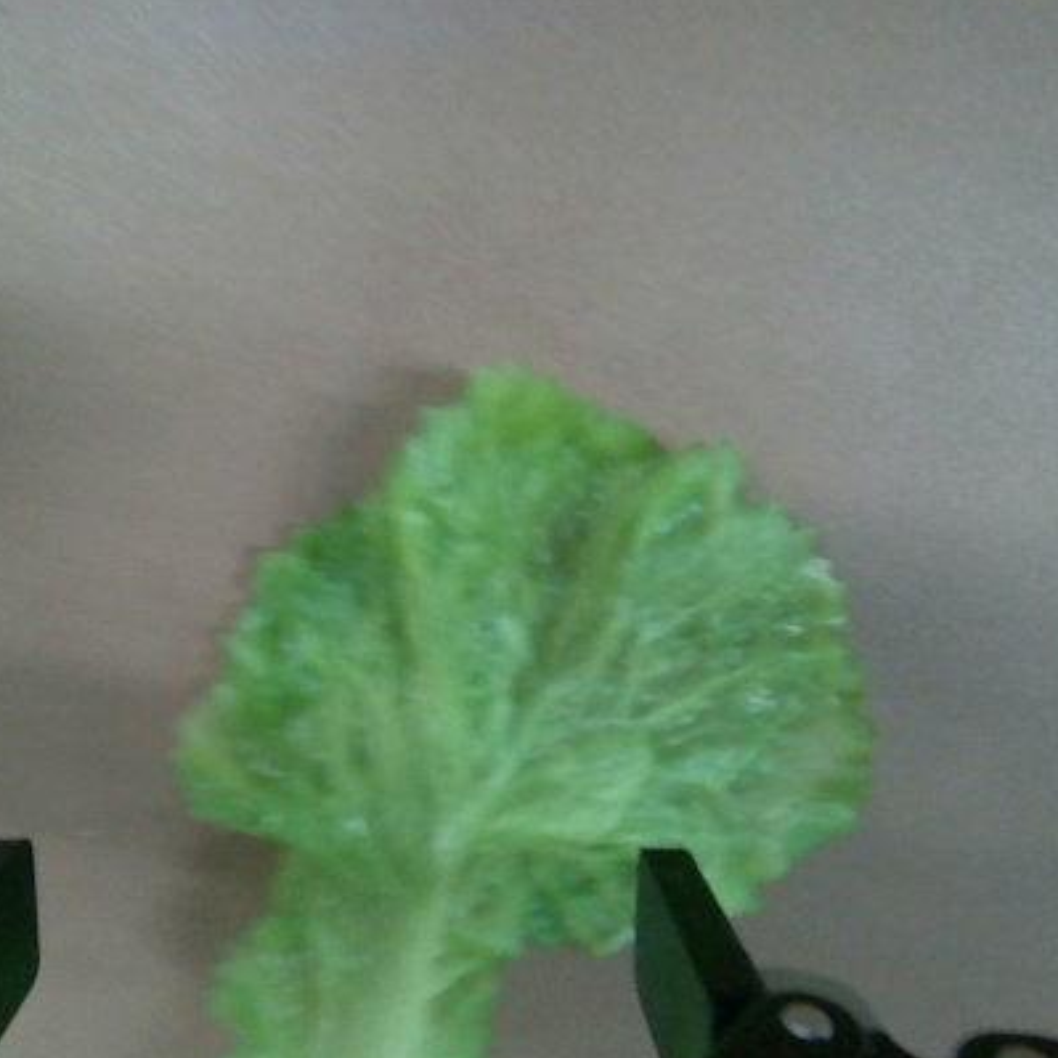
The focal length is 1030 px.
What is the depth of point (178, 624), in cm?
20.1
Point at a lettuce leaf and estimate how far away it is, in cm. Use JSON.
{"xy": [526, 733], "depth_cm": 18.3}
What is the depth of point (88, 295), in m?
0.190
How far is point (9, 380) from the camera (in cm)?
19.3
